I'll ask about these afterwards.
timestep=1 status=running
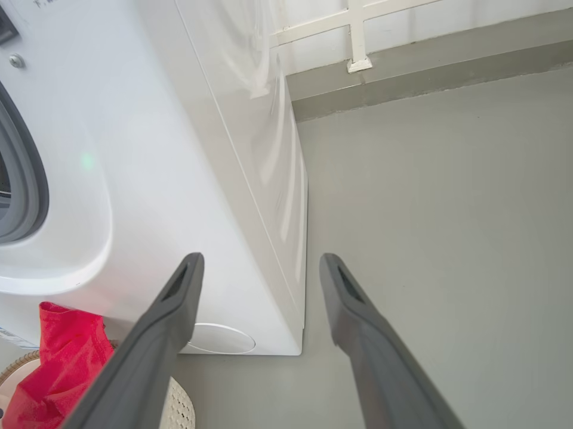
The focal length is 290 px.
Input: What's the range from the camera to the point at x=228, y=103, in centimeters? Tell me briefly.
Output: Around 23.6 centimetres.
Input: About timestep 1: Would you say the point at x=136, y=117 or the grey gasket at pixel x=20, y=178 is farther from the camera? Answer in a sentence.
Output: My answer is the grey gasket at pixel x=20, y=178.
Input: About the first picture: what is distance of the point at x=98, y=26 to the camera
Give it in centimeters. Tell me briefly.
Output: 13.2 centimetres, roughly.
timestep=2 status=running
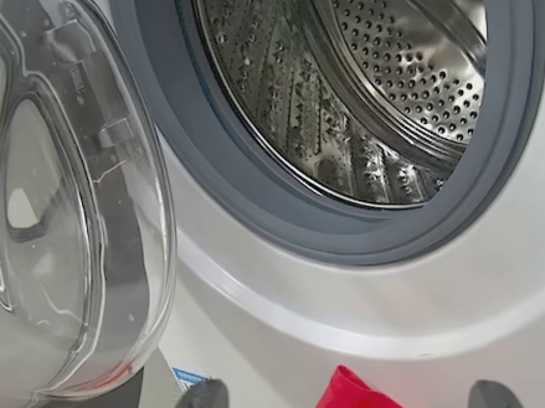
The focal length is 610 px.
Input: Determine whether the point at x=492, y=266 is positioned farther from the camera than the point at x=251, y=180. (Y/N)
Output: N
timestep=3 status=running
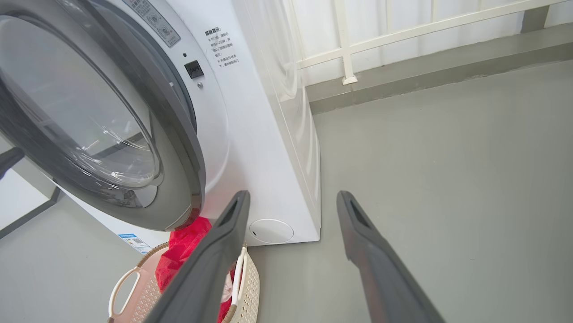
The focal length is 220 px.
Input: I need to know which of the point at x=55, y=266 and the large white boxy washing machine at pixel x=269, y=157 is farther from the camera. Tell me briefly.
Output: The point at x=55, y=266.
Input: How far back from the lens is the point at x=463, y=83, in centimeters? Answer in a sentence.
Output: It's roughly 90.4 centimetres from the lens.
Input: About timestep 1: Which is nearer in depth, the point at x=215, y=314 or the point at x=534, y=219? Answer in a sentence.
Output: It looks like the point at x=215, y=314 is nearer.
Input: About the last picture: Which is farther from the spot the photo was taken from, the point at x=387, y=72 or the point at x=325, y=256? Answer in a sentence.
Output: The point at x=387, y=72 is further away.
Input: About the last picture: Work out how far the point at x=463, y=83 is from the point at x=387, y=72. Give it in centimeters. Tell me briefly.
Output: Estimated: 31.7 centimetres.
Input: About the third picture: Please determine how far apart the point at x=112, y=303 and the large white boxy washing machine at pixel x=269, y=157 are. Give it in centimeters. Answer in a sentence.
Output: It's about 43.4 centimetres.
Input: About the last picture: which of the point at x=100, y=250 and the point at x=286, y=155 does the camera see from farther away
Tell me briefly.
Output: Probably the point at x=100, y=250.
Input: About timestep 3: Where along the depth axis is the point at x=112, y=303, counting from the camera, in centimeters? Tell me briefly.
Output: Somewhere near 42.4 centimetres.
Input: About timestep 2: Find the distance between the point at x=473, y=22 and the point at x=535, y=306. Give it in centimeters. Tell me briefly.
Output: Somewhere around 37.0 centimetres.
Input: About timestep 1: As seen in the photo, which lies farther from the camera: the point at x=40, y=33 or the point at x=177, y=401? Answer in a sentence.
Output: That's the point at x=177, y=401.
